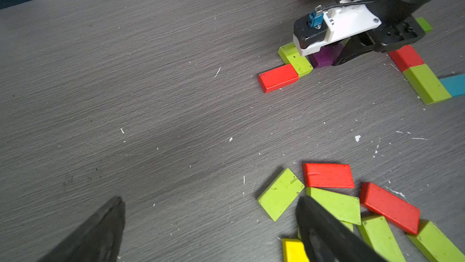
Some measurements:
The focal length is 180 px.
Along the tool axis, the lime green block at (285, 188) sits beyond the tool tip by 106 millimeters.
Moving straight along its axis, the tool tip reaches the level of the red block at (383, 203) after 90 millimeters.
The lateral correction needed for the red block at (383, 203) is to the right.
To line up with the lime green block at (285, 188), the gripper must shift right.
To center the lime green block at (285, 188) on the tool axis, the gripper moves 102 millimeters right and 114 millimeters down.
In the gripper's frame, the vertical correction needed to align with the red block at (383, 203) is 121 millimeters down.
